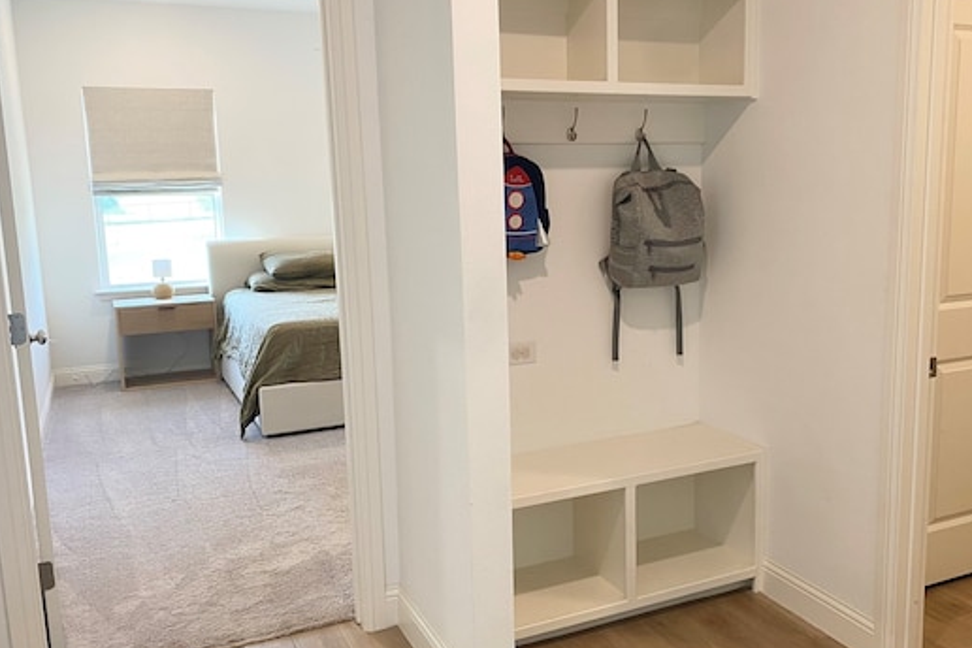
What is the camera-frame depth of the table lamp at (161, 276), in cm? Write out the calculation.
Edge pixels: (161, 258), (164, 300)
Physical size across the line of sight ~ 30.7 cm
Size in the image = sqrt((164 - 161)**2 + (300 - 258)**2) = 42 px
Focal length ~ 900 px
Depth = focal length * physical size / size in the image = 900 * 30.7 / 42 = 657.9 cm
